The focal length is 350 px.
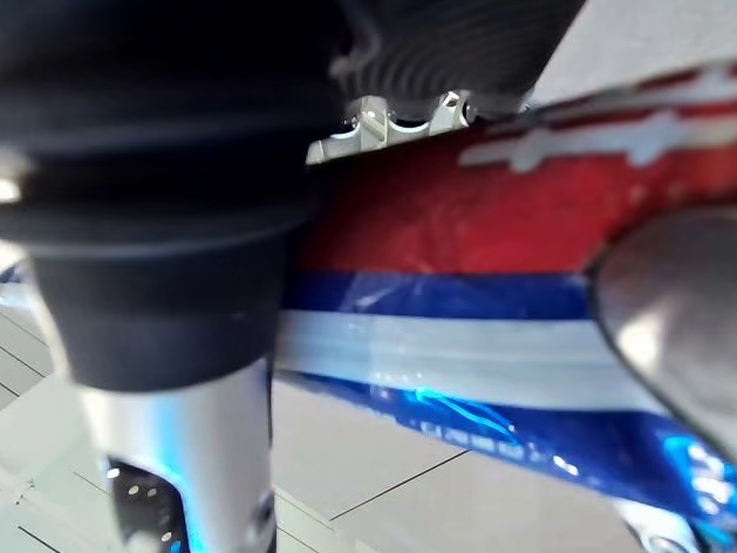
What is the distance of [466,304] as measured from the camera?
0.171ft

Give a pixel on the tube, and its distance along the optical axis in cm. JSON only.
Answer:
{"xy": [462, 289], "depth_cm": 5.2}

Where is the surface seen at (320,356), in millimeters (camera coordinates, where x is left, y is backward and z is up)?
(8, -60, -14)

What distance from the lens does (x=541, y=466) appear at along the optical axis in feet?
0.151

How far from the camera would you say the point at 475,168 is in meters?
0.064

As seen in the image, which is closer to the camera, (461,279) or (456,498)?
(461,279)

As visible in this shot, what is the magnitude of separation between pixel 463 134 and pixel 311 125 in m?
0.023

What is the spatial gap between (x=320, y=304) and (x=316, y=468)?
2.599 feet

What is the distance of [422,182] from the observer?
52 millimetres

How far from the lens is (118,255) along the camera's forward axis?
3.9cm

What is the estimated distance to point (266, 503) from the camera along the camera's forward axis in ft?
0.204

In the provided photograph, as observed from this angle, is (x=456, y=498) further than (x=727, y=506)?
Yes

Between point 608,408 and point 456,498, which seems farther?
point 456,498

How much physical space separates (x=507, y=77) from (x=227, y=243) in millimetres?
55

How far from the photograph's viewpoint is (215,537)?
5.5cm

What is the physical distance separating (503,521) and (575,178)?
749 mm

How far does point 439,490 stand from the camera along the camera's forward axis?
2.069 feet

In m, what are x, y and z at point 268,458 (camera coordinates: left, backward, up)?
(0.018, -0.061, -0.032)
